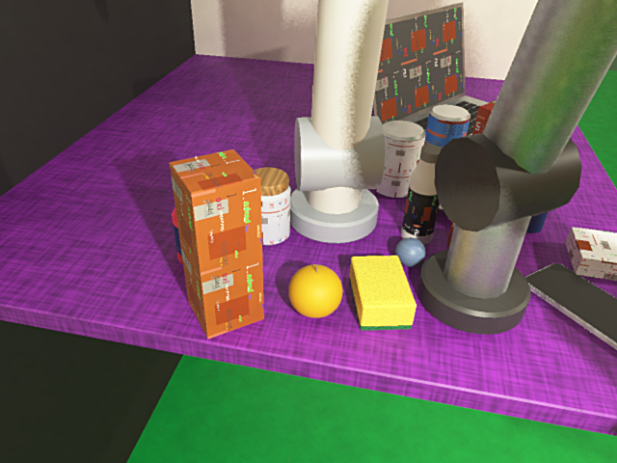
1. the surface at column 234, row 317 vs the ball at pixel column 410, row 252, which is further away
The ball at pixel column 410, row 252
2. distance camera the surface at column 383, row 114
103.5 centimeters
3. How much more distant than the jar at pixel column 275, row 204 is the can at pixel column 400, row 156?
11.4 centimeters
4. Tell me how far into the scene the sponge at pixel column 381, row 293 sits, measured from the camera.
59.3 centimeters
